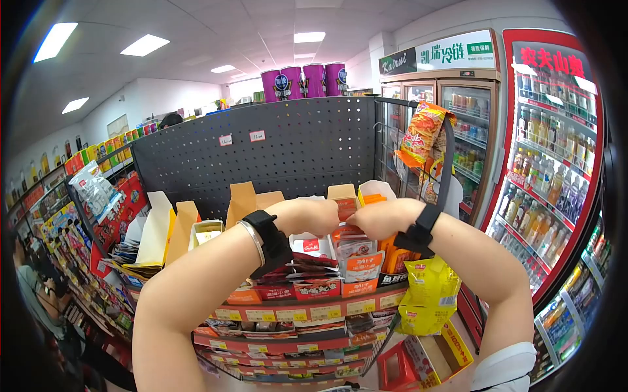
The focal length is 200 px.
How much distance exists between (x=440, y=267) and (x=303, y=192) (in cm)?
39.6

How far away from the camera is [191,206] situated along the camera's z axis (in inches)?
17.44

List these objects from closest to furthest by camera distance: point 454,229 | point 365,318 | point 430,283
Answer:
point 454,229 → point 430,283 → point 365,318

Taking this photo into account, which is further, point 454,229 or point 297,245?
point 297,245

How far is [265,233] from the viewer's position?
209 millimetres

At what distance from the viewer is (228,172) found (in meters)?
0.516

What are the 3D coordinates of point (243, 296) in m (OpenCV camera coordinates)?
(-0.132, 0.197, 0.337)

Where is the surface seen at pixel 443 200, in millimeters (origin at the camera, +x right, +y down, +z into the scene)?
(207, 9, 267)

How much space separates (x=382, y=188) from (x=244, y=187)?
341 mm

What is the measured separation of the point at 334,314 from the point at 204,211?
0.480m

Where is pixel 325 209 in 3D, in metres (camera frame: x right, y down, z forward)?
(0.018, 0.019, 0.269)

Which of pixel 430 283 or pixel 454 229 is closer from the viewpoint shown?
pixel 454 229

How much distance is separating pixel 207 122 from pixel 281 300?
45.6cm

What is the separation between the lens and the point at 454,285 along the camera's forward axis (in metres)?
0.266

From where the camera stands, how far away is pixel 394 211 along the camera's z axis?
0.812 feet

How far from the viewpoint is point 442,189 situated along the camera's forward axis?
263 millimetres

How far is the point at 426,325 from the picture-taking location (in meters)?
0.312

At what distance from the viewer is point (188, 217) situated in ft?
1.470

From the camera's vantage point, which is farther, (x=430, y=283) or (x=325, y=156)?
(x=325, y=156)

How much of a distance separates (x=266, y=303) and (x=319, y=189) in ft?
1.080

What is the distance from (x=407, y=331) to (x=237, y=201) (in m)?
0.519

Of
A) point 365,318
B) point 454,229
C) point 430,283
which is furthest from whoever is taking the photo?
point 365,318

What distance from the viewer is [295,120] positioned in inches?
18.14
